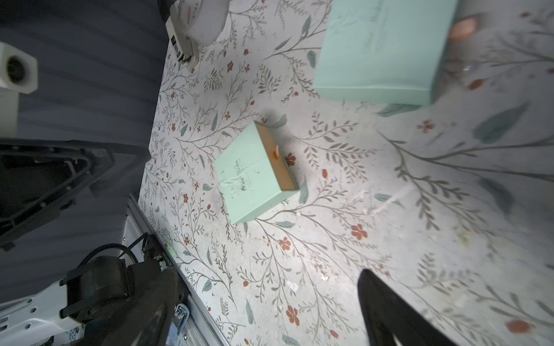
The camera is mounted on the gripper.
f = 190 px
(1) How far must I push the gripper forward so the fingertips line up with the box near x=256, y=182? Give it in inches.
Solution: 5.1
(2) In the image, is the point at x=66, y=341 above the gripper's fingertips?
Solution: no
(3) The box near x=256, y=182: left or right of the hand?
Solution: left
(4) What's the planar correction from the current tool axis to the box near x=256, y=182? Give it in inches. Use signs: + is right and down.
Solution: -0.6, 0.9
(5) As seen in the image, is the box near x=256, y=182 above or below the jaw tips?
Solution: above
